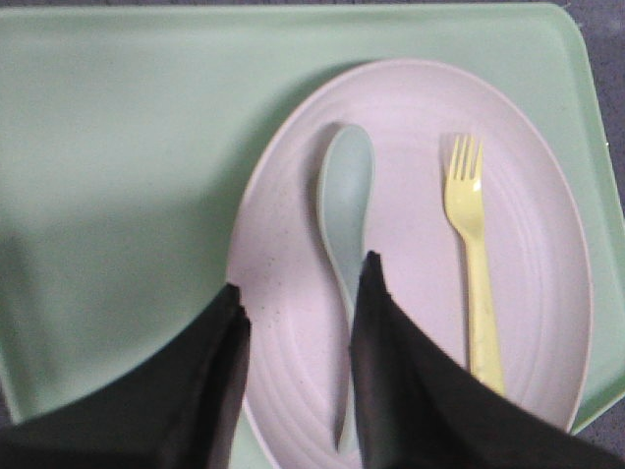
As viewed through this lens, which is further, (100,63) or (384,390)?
(100,63)

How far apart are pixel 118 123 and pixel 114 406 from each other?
14.6 centimetres

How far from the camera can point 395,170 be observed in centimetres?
25.2

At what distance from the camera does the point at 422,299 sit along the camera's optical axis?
0.26 meters

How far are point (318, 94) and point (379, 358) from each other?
0.13m

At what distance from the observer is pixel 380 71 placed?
220mm

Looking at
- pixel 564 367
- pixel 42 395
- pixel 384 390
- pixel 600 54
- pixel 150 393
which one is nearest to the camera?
pixel 150 393

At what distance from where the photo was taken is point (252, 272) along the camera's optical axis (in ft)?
0.64

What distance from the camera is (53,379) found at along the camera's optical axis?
175 millimetres

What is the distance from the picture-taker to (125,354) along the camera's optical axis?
0.608ft

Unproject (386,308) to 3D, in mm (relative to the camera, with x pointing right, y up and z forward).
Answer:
(16, -16, 106)

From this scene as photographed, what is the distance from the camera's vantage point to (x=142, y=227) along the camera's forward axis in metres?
0.19

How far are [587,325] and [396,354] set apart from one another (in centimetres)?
24.3

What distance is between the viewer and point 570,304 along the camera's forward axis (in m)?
0.29

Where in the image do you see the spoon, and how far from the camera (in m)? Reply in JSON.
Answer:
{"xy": [346, 216], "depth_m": 0.222}

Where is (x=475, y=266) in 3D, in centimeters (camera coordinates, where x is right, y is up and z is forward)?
(9.0, -1.8, 26.8)

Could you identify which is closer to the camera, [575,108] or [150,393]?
[150,393]

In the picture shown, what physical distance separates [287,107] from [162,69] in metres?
0.06
